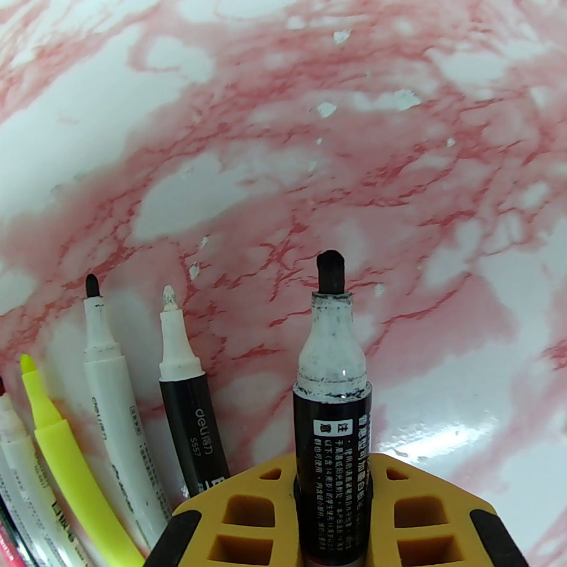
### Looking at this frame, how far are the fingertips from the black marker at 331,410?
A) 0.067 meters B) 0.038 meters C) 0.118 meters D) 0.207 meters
B)

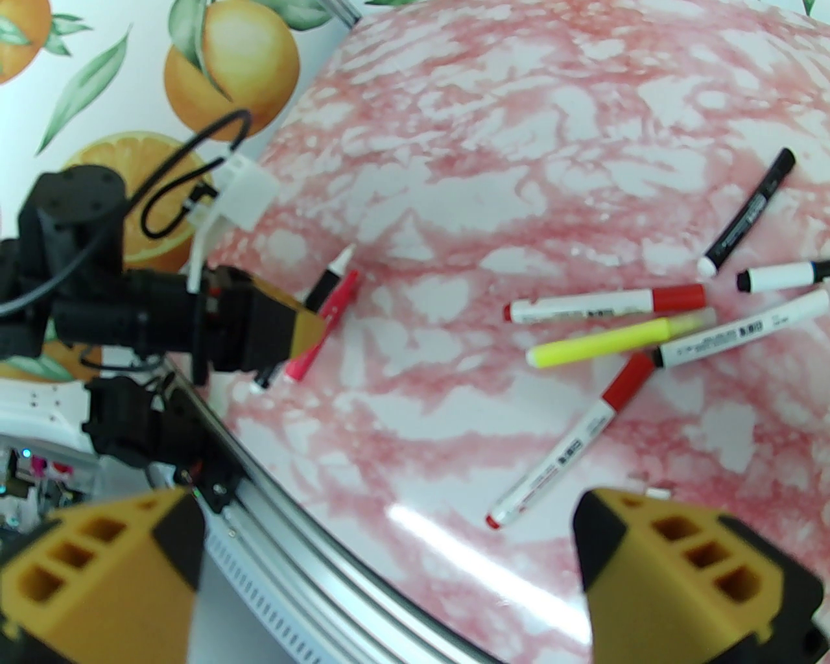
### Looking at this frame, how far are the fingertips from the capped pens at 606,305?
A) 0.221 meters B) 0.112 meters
A)

